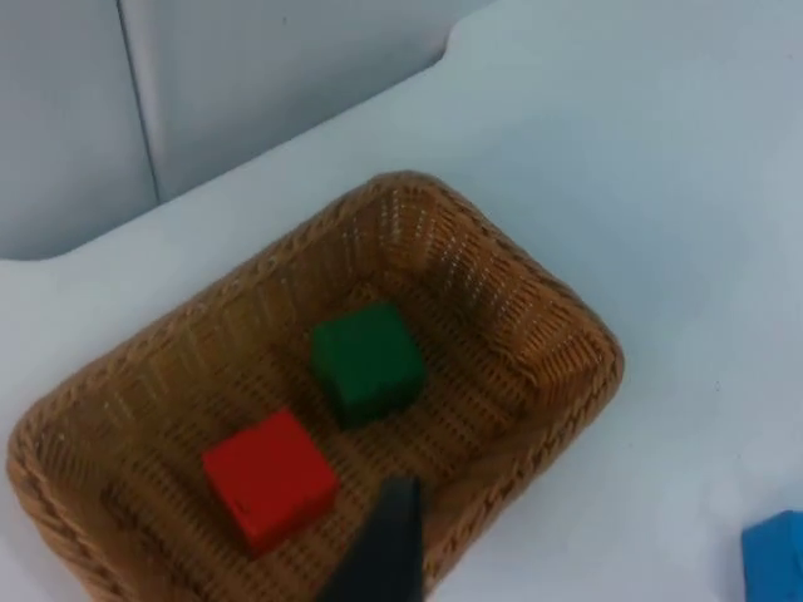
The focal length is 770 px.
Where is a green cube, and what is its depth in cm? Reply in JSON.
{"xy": [366, 361], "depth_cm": 41.5}
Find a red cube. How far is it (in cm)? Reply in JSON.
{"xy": [270, 477], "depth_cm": 37.4}
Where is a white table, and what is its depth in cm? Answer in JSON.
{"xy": [653, 151], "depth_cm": 61.8}
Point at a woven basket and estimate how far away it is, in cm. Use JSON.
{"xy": [552, 329], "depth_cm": 46.2}
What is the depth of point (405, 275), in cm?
50.7
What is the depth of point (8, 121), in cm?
42.7
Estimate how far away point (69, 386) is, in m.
0.379
